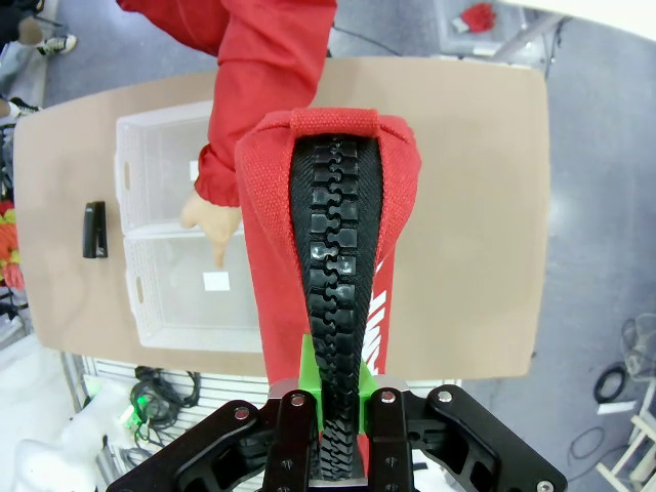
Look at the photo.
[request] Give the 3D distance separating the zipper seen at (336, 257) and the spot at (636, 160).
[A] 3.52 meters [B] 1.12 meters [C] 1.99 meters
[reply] C
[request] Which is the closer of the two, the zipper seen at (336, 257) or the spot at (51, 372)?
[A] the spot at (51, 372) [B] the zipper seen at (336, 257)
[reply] B
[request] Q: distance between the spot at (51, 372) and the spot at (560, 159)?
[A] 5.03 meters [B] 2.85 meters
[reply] B
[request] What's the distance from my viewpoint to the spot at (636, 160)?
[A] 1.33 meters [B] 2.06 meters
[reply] A
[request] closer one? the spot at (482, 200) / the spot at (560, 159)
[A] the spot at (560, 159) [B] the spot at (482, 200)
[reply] B
